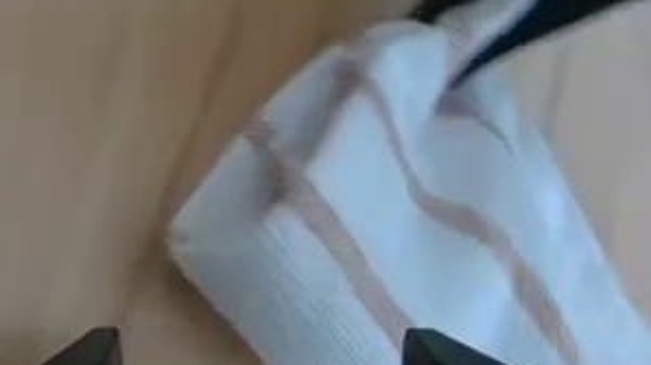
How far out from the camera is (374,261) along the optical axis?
15.4cm

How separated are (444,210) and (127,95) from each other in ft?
0.282

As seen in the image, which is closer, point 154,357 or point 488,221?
point 154,357

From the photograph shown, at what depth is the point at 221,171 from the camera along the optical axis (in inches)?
5.18

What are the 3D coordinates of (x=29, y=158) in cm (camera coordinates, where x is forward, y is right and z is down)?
(10.9, -4.8, -0.4)

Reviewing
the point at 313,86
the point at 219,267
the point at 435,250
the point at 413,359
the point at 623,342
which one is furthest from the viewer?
the point at 623,342

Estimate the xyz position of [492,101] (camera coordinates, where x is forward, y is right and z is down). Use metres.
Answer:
(0.203, 0.043, -0.021)

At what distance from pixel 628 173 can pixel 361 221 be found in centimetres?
16.3

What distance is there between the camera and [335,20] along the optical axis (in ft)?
0.556

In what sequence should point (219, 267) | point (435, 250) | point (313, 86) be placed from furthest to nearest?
point (435, 250), point (313, 86), point (219, 267)

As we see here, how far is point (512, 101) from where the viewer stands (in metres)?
0.214

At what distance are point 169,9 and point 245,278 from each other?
5.3 centimetres

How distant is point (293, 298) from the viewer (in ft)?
0.441

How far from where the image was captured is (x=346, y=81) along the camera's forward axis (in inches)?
5.96

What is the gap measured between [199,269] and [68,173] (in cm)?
2.9

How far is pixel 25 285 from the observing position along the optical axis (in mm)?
106

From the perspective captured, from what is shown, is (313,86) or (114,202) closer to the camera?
(114,202)

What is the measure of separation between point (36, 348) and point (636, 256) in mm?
231

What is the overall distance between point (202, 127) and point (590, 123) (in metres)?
0.167

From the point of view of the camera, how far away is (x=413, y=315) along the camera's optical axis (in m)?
0.165

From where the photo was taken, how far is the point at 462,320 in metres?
0.180

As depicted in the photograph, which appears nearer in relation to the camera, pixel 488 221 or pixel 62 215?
pixel 62 215

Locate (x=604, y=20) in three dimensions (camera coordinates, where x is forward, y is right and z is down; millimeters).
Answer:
(276, 96, -56)
